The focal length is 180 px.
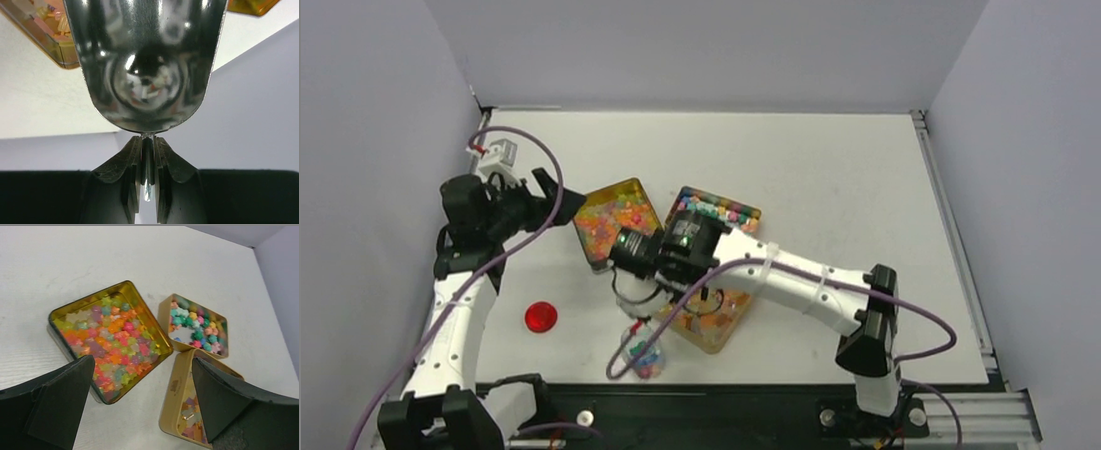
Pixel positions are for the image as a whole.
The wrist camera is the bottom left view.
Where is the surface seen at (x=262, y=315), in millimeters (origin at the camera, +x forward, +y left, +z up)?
(699, -437, 93)

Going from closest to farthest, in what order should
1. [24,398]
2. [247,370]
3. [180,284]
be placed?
[24,398] < [180,284] < [247,370]

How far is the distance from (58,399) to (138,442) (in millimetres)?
293

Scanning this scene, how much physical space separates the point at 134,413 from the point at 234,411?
0.989 ft

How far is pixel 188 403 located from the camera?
1.296 feet

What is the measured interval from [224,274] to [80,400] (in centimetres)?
65.3

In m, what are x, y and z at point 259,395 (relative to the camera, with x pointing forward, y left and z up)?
(0.074, -0.045, -0.022)

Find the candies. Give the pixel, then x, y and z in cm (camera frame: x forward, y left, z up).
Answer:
[114,338], at (35.6, 6.5, 0.4)

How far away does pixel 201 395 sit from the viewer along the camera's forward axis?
12.4cm

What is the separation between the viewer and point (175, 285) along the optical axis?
496 millimetres

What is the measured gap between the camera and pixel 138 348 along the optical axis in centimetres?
37.4

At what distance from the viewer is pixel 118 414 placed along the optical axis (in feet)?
1.09

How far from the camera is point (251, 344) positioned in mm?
613

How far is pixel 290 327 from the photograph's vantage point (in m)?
0.75

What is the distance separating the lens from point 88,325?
0.34 metres

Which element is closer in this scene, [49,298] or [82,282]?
[49,298]

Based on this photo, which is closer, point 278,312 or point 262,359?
point 262,359

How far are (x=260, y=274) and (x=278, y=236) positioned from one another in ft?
0.55
